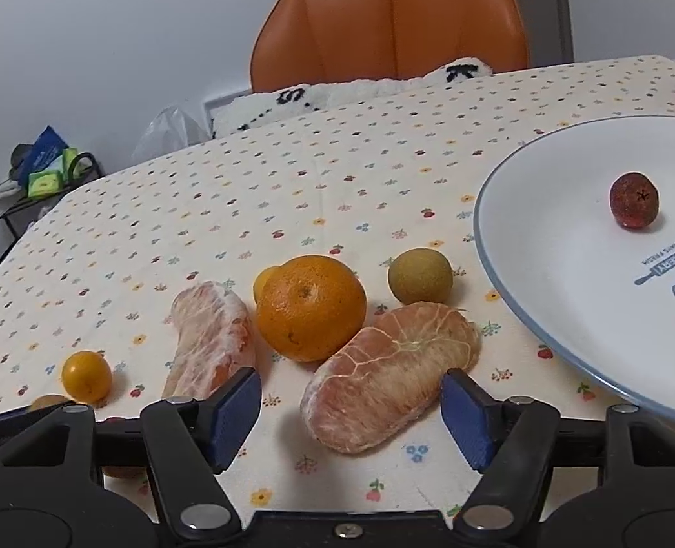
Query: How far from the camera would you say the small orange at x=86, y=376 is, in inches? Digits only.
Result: 8
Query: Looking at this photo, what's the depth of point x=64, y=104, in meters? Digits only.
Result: 1.59
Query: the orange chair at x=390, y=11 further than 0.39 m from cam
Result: yes
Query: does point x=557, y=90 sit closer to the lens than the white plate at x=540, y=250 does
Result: no
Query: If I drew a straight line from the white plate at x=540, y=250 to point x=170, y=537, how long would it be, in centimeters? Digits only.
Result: 18
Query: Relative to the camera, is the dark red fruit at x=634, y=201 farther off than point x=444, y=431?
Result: yes
